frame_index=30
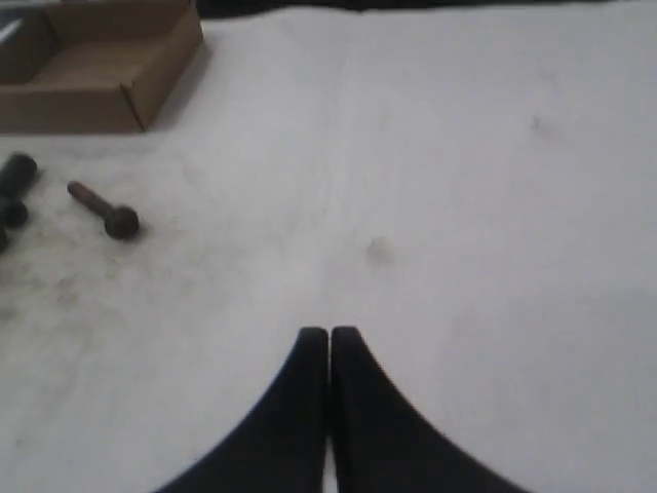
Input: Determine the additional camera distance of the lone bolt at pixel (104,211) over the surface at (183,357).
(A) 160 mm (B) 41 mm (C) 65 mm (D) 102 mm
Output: C
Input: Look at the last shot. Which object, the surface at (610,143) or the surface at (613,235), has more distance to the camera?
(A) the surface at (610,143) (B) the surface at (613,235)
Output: A
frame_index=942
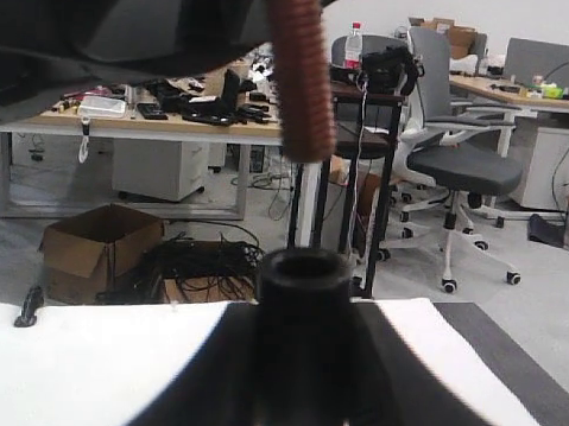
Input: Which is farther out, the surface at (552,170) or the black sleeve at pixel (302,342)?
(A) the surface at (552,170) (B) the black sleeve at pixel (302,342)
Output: A
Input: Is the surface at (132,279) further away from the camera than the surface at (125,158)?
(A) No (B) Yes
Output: A
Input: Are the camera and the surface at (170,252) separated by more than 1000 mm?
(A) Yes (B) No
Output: A
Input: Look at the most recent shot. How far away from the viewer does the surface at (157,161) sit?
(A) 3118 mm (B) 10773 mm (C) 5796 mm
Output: A
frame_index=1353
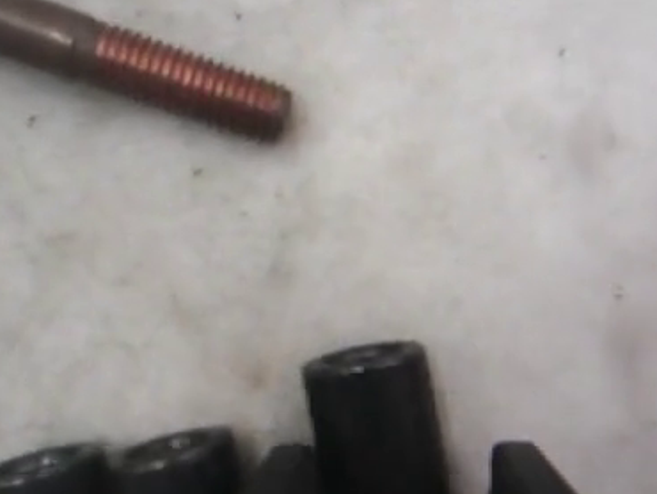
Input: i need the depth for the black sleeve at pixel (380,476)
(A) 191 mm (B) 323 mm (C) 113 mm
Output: C
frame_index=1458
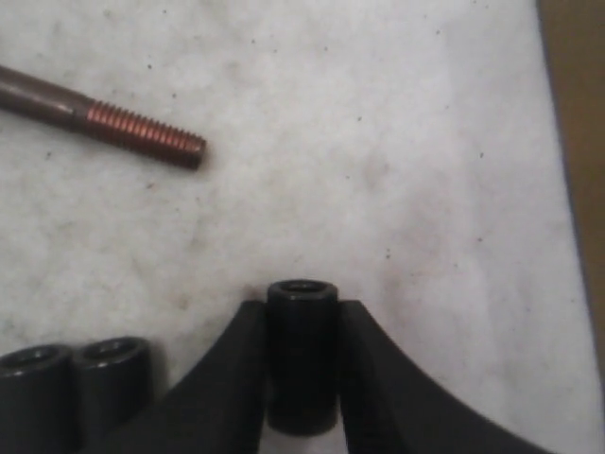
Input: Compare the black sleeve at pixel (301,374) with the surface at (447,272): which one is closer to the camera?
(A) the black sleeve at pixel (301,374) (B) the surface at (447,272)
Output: A
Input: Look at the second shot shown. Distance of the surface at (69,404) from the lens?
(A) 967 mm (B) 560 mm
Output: B
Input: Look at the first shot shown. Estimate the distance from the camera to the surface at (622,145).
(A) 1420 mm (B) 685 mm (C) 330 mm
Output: C
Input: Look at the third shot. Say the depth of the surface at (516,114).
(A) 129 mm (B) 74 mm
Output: A
